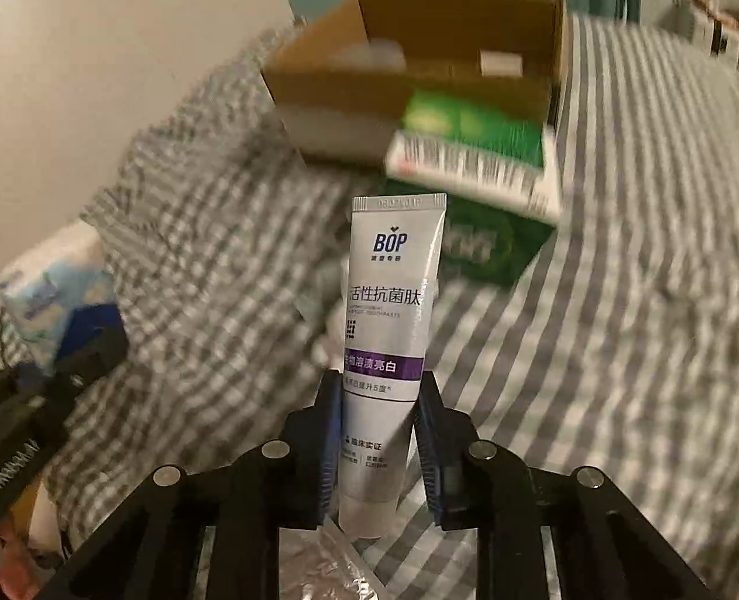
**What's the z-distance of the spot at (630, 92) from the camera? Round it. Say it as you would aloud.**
twenty-six centimetres

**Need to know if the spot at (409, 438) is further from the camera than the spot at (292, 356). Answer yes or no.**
no

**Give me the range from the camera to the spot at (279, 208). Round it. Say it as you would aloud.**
twenty-nine centimetres

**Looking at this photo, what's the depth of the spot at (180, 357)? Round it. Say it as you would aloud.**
twenty-four centimetres

